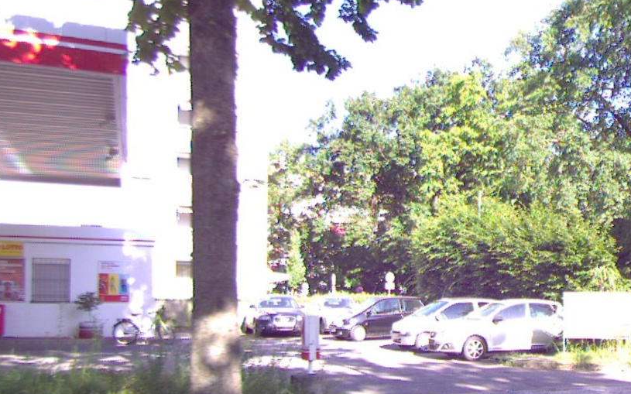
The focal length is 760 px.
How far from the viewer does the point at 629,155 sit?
34662 millimetres

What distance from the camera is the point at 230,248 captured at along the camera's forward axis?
6111mm

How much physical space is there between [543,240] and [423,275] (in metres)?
8.17

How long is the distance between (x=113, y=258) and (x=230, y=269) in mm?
19506

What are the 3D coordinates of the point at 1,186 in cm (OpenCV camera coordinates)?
(-1515, -31, 4265)

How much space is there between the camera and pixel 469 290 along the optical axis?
78.4 feet

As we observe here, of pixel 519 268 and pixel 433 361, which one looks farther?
pixel 519 268

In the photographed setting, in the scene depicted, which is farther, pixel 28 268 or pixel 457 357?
pixel 28 268

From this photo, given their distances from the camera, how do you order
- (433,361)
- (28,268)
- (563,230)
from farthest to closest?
(28,268) → (563,230) → (433,361)

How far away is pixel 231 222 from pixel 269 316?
2093 centimetres

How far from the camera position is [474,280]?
23.3 meters

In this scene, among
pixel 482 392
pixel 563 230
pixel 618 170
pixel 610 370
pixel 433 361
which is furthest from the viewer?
pixel 618 170

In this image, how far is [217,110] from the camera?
6200 millimetres

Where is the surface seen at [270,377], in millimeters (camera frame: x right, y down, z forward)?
(-638, 2529, 11326)

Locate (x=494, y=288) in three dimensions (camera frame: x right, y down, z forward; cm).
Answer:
(545, 264, 2281)

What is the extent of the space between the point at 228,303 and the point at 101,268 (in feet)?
64.0

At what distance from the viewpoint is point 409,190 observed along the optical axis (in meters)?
68.8

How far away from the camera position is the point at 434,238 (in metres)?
25.0

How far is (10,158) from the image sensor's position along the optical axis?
23.5m

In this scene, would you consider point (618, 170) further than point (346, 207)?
No

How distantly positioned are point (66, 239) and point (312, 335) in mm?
14780

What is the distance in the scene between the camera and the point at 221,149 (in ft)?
20.3

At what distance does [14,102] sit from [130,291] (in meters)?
9.18
